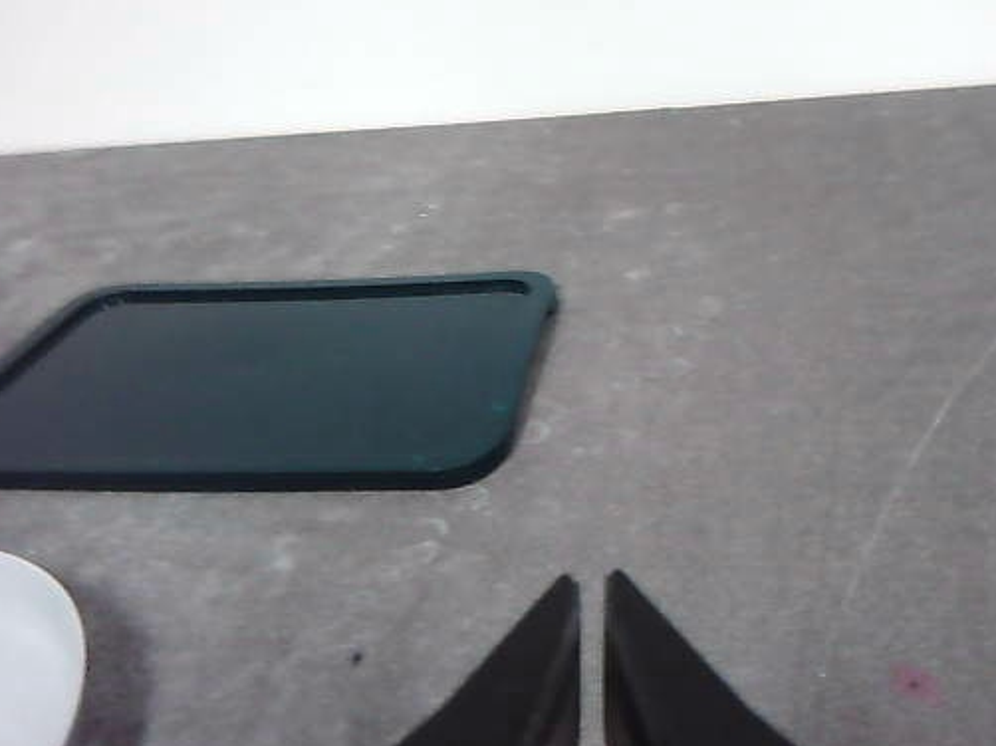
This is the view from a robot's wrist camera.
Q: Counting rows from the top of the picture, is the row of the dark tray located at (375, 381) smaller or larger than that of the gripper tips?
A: smaller
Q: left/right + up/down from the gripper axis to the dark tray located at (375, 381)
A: 0.093 m to the left / 0.067 m down
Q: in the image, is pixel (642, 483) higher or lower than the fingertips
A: higher
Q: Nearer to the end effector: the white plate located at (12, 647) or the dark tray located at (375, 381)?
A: white plate
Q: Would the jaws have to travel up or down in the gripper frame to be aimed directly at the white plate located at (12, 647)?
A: down
